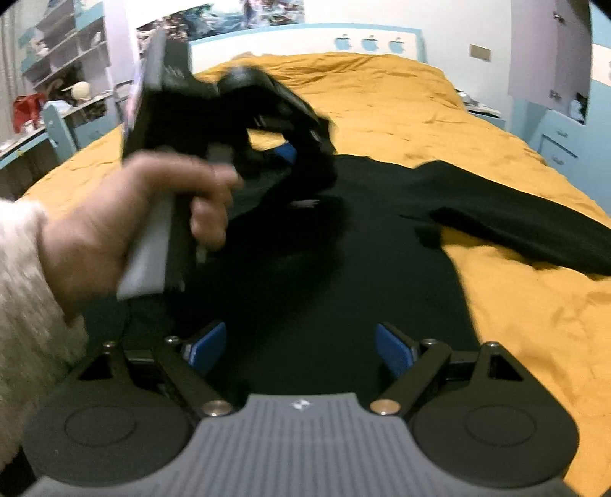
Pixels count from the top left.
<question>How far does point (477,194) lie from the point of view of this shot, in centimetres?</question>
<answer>32.4 cm</answer>
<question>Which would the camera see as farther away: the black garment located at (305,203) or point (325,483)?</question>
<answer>the black garment located at (305,203)</answer>
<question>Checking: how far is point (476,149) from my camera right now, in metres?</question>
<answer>0.543 m</answer>
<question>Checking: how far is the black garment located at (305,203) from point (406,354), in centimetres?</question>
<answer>27.6 cm</answer>
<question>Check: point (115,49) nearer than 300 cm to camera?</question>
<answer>yes</answer>
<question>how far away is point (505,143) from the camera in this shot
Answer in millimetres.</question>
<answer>596 mm</answer>
